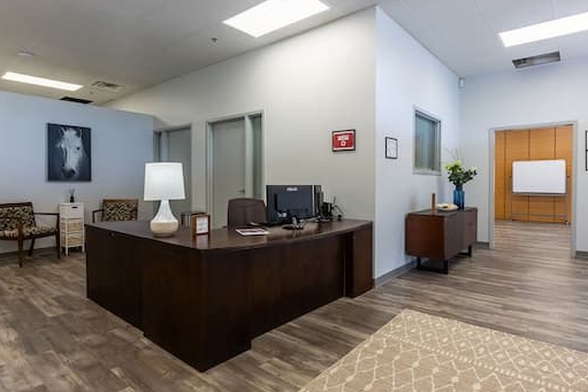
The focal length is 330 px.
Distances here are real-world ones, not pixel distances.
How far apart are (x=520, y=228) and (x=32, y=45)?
1081cm

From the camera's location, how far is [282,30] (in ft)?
14.0

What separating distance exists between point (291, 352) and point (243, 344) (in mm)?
350

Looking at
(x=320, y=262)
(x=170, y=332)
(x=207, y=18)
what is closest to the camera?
(x=170, y=332)

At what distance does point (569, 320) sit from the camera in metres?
2.95

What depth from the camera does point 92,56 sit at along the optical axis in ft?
17.3

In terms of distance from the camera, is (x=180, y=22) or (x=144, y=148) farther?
(x=144, y=148)

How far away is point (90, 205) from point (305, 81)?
4.65 meters

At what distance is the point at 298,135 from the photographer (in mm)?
4424

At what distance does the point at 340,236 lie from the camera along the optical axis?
141 inches

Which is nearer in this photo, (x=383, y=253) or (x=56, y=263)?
(x=383, y=253)

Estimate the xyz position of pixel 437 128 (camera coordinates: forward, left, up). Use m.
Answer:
(5.51, -2.40, 1.14)

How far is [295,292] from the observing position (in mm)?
3023

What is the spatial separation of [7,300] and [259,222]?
2.63 meters

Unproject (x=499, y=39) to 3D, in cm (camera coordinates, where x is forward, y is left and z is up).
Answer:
(458, -288, 219)

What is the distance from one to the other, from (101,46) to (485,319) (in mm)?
5894

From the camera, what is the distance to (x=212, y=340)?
2208mm

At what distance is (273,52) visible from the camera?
4651 mm

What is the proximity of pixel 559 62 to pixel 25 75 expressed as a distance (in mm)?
9375

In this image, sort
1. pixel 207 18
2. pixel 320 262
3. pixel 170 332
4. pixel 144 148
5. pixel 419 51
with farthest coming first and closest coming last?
1. pixel 144 148
2. pixel 419 51
3. pixel 207 18
4. pixel 320 262
5. pixel 170 332

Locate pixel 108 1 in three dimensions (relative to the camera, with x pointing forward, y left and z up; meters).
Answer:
(3.62, 2.04, 2.15)

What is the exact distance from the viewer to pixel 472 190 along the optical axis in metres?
6.28

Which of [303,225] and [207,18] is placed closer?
[303,225]
